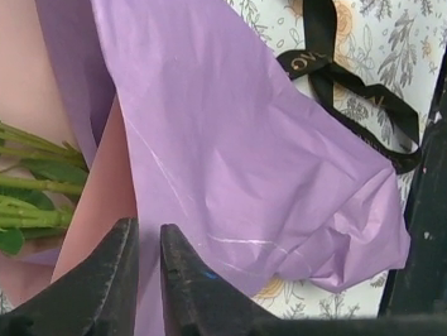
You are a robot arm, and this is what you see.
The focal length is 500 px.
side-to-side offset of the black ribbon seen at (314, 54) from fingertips 0.107 meters to the right, roughly.
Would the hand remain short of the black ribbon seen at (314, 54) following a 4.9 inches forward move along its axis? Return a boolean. true
